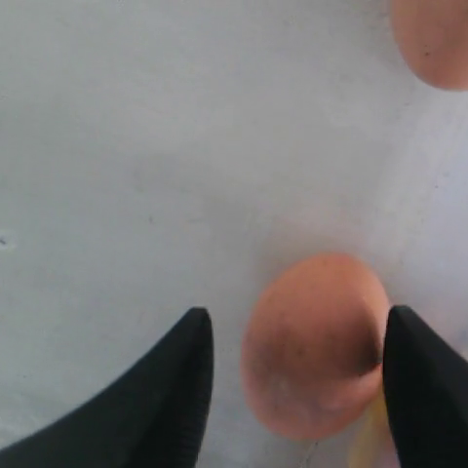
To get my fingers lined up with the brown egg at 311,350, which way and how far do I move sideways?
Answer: Estimate: 0.3 centimeters right.
